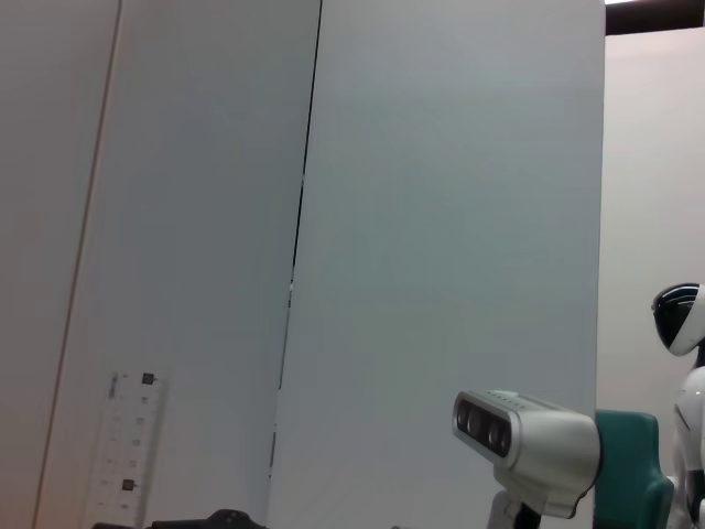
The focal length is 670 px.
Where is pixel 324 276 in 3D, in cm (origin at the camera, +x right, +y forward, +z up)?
(-2.8, 91.8, -1.2)

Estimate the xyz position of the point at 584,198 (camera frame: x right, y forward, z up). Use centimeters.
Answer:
(29.6, 83.5, 8.4)

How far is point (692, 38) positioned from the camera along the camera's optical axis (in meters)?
2.75

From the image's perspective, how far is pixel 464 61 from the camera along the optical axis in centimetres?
92.3

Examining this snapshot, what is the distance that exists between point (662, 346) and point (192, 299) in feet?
7.44

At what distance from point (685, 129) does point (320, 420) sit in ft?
7.82

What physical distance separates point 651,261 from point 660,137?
514 mm

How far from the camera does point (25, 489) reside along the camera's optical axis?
1.669 ft

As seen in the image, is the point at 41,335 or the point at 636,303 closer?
the point at 41,335

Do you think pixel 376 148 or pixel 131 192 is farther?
pixel 376 148

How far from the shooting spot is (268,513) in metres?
0.87

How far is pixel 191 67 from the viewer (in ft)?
2.29

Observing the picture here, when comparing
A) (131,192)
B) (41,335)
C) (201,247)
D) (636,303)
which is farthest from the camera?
(636,303)

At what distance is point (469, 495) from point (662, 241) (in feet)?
6.96

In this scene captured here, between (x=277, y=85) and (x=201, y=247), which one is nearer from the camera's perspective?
(x=201, y=247)

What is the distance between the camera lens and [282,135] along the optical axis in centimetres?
89.3

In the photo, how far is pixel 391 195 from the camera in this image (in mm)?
914

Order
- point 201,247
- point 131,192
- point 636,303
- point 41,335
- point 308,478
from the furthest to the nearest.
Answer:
1. point 636,303
2. point 308,478
3. point 201,247
4. point 131,192
5. point 41,335

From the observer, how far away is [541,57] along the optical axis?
891 mm

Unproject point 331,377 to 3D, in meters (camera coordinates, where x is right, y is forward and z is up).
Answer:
(-0.018, 0.884, -0.146)

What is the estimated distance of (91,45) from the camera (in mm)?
566

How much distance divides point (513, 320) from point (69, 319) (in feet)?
1.69

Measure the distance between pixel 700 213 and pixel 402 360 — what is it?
2169 millimetres
